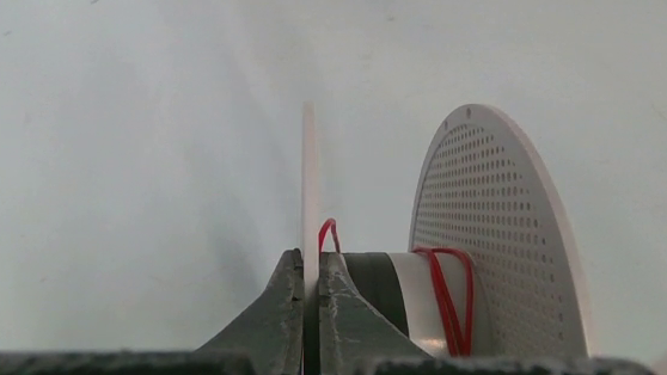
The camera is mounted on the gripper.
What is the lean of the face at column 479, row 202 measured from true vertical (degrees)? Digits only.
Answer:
17
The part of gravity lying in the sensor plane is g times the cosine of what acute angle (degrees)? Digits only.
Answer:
68
